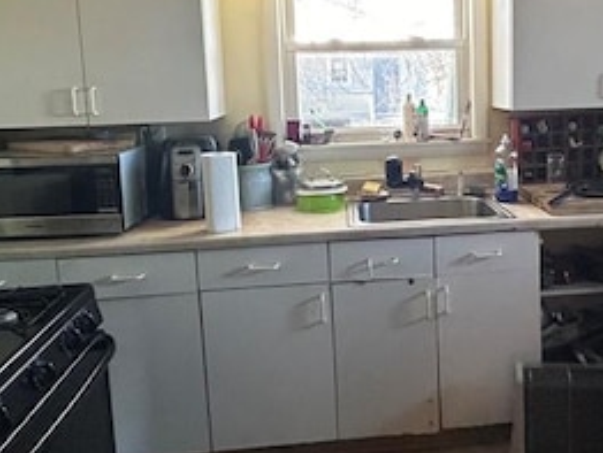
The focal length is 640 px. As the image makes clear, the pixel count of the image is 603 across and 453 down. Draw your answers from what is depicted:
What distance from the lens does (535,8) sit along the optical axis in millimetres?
2438

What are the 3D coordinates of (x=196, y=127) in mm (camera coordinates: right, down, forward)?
(-445, -455, 2908)

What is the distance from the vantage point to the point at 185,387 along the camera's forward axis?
254cm

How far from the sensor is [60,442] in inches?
67.4

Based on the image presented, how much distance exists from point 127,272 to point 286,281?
1.84 ft

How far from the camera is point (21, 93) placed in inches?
101

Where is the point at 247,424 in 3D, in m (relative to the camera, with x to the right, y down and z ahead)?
(-0.18, 0.72, 2.57)

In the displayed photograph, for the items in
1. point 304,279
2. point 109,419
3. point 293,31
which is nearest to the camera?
point 109,419

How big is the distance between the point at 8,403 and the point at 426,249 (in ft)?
4.67

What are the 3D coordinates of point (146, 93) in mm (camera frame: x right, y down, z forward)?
(-583, -531, 2550)

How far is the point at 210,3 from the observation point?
263 centimetres

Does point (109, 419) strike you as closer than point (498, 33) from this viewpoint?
Yes

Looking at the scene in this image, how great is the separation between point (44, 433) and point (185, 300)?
90 centimetres

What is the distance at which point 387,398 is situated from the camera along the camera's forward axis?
8.33ft

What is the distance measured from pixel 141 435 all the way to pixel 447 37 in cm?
209

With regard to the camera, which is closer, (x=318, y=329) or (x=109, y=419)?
(x=109, y=419)

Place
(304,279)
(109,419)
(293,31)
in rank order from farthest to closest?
(293,31)
(304,279)
(109,419)

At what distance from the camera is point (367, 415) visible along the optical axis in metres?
2.56

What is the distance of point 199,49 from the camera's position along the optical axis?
249cm

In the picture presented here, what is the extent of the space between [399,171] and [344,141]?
1.01 feet

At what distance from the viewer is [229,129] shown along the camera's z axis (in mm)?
2956

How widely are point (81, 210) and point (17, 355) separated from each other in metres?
0.97
